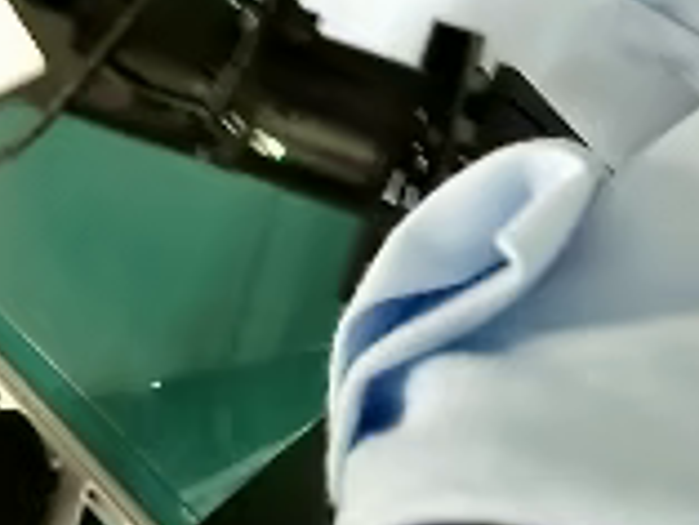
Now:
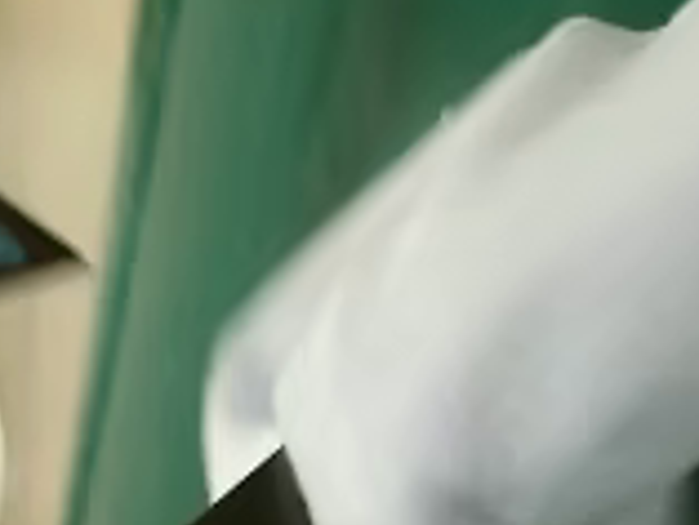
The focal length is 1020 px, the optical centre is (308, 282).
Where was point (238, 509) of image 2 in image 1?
on the gripper
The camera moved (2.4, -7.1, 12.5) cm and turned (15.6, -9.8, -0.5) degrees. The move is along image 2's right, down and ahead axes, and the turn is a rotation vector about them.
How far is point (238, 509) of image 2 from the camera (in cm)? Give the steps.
Same point in image 1: it moves with the camera, so can't triangulate
Depth ≈ 12.8 cm
